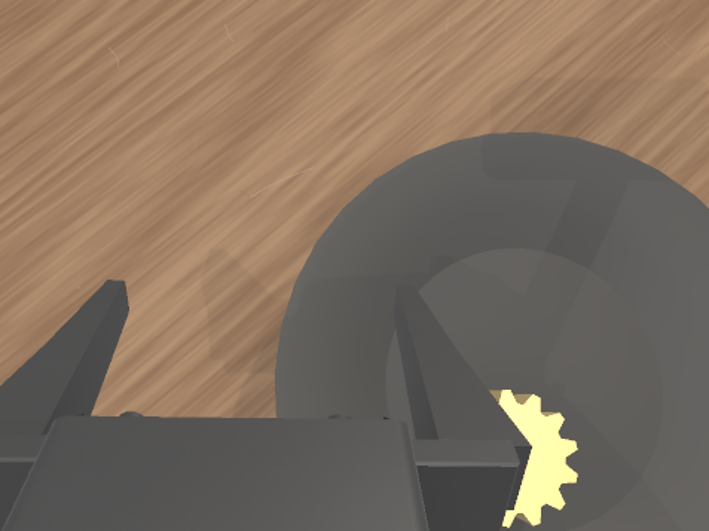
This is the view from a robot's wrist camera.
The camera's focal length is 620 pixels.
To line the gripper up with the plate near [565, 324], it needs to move 10.0 centimetres to the right.
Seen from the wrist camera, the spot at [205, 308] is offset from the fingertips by 2.2 centimetres to the left.
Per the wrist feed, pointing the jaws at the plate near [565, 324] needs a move down.
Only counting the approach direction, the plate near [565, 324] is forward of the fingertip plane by 3.0 centimetres.
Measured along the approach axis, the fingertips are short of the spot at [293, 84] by 9.1 centimetres.
